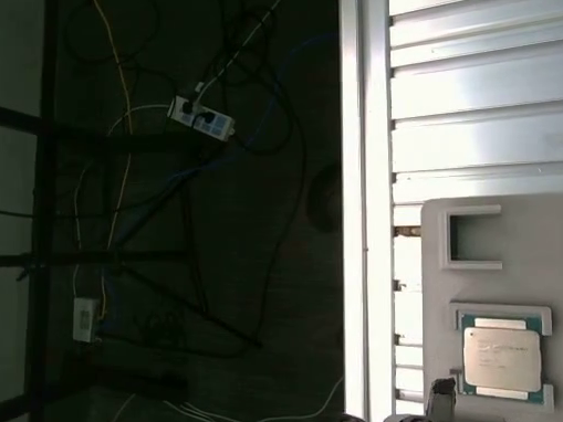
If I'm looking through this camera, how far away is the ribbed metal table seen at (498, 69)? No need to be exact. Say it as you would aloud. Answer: twenty-nine centimetres
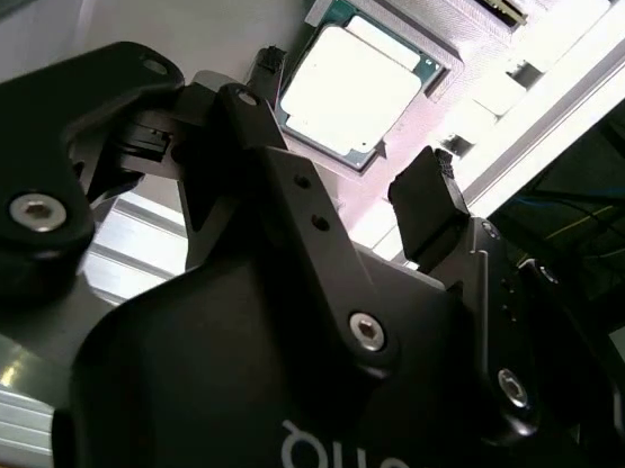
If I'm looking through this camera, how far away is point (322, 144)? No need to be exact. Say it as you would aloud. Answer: eighteen centimetres
